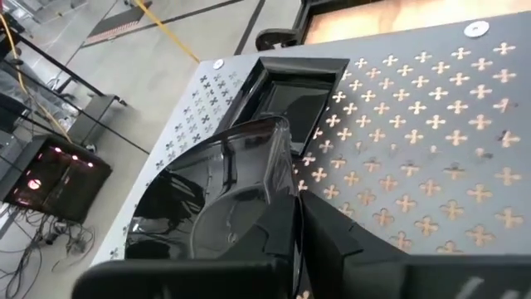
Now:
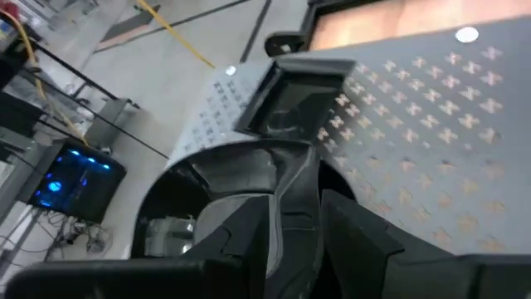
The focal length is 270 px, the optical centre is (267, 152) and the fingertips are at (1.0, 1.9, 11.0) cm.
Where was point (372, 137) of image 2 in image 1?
[372, 137]
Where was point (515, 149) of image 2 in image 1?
out of view
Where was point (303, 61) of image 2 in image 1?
[292, 60]
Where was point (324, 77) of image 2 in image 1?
[315, 78]
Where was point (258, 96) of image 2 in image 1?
[245, 94]
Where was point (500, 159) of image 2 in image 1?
[517, 165]
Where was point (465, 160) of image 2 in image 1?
[476, 166]
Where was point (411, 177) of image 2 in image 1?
[415, 183]
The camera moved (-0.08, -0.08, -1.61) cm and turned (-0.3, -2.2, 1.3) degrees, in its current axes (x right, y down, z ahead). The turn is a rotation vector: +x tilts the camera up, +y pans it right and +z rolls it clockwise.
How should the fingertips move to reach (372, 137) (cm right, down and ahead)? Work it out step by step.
In image 1: (372, 137)
Lens distortion: small
With the camera's turn undone = (372, 137) rotated by (0.3, 2.2, -1.3) degrees = (384, 133)
Parallax in x = 384 - 372 = 12 px
Pixels from centre = 384 - 267 = 117 px
Depth = (focal length · move right - pixels from centre · move ahead) / parallax = (270 · (-0.08) - 117 · (-1.61)) / 12 = (-21.6 - (-188.37)) / 12 = 166.77 / 12 = 13.9 cm
Right of the camera = (x - centre x) · depth / focal length = (372 - 267) · 13.9 / 270 = 5.4 cm
Down from the camera = (y - centre y) · depth / focal length = (137 - 152) · 13.9 / 270 = -0.8 cm
Offset = (right, down, depth) - fingertips = (5.4, -0.8, 13.9) - (1.0, 1.9, 11.0) = (4.4, -2.7, 2.9) cm
Between the fingers? no
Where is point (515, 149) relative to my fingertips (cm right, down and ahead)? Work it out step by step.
In image 1: out of view, so can't triangulate
Estimated depth ≈ 11.0 cm
Right of the camera ≈ 10.3 cm
Down from the camera ≈ -0.1 cm
Offset = (right, down, depth) - fingertips = (10.3, -0.1, 11.0) - (1.0, 1.9, 11.0) = (9.3, -2.0, 0.0) cm
Between the fingers? no
